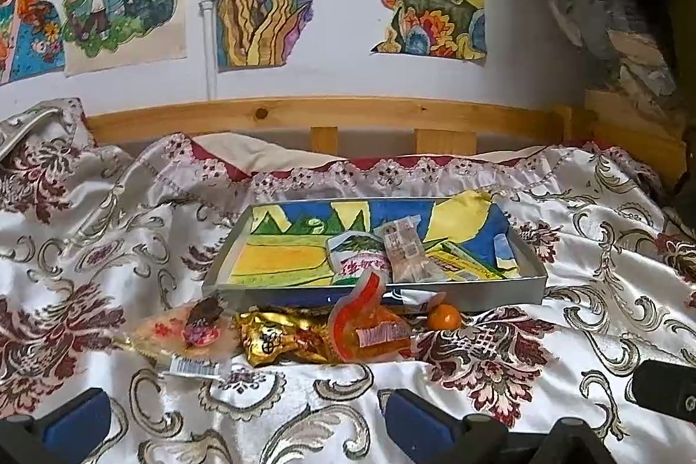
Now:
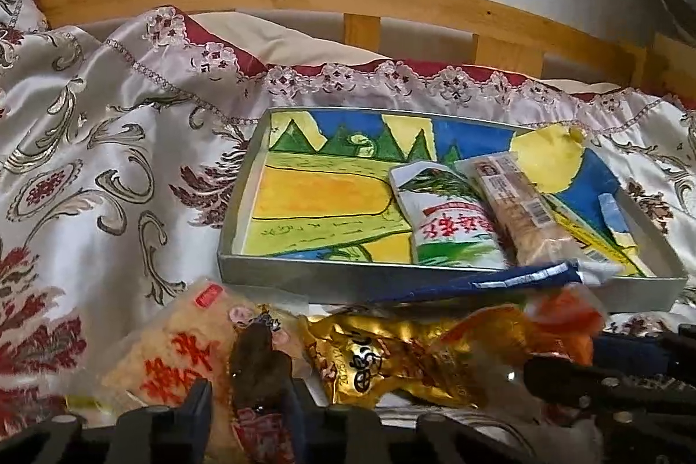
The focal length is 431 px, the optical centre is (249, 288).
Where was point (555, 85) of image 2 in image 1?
[482, 158]
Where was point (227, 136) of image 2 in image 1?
[224, 226]
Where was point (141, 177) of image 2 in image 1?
[161, 249]
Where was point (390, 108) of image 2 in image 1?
[338, 197]
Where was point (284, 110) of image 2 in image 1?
[261, 205]
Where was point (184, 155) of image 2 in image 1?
[192, 238]
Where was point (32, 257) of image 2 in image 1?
[96, 285]
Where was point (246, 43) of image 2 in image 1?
[235, 157]
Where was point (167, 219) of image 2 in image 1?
[177, 276]
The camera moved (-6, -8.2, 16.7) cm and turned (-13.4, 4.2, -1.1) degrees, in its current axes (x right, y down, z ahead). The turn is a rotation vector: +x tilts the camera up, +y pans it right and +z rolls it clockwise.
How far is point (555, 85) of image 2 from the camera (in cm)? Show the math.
In image 1: (482, 158)
Lens distortion: too large to triangulate
Estimated depth ~ 43.2 cm
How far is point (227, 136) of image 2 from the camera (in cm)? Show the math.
In image 1: (224, 226)
Lens distortion: too large to triangulate
Estimated depth ~ 45.2 cm
